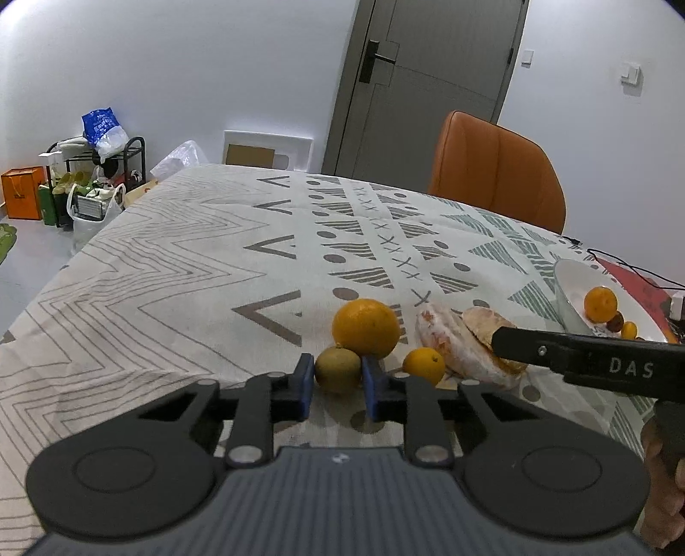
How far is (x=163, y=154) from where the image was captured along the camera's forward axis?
144.7cm

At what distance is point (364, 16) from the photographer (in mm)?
1131

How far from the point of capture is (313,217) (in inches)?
12.88

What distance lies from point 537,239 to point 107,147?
70.02 inches

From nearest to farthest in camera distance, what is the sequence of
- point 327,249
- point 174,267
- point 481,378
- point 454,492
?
point 454,492, point 481,378, point 174,267, point 327,249

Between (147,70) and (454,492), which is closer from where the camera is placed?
(454,492)

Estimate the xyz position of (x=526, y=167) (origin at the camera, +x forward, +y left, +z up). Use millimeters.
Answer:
(732, -517, 329)

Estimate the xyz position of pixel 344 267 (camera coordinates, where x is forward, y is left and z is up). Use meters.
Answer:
(0.257, -0.004, 0.015)

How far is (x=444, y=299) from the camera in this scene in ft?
0.826

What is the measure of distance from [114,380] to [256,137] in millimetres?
1567

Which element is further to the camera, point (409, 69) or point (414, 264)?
point (409, 69)

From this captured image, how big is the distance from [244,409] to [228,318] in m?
0.118

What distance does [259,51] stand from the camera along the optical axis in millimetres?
1205

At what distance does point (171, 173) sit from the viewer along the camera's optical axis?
4.289 feet

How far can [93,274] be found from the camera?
0.620 ft

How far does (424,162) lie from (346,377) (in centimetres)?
171.0

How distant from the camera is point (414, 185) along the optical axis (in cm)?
170.1

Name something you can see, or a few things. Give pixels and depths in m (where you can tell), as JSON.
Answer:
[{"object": "orange chair", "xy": [492, 171], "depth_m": 0.727}, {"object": "green-brown fruit", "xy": [338, 368], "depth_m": 0.143}, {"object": "cable", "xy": [641, 279]}, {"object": "rack", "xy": [142, 158], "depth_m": 1.402}]
